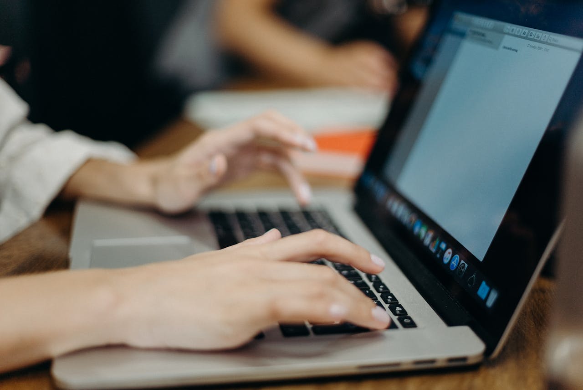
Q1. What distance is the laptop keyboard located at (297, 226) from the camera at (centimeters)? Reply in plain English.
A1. The estimated depth of the laptop keyboard located at (297, 226) from the camera is 56.6 cm.

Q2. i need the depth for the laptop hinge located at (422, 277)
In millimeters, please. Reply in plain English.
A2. The laptop hinge located at (422, 277) sits 474 mm from the camera.

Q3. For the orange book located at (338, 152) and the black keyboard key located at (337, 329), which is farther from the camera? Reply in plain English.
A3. Of the orange book located at (338, 152) and the black keyboard key located at (337, 329), the camera is farther from the orange book.

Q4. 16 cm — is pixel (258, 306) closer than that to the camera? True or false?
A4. false

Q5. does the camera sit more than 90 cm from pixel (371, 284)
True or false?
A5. false

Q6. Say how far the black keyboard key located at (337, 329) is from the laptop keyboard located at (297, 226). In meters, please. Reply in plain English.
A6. A straight line from the black keyboard key located at (337, 329) to the laptop keyboard located at (297, 226) would be 0.161 m long.

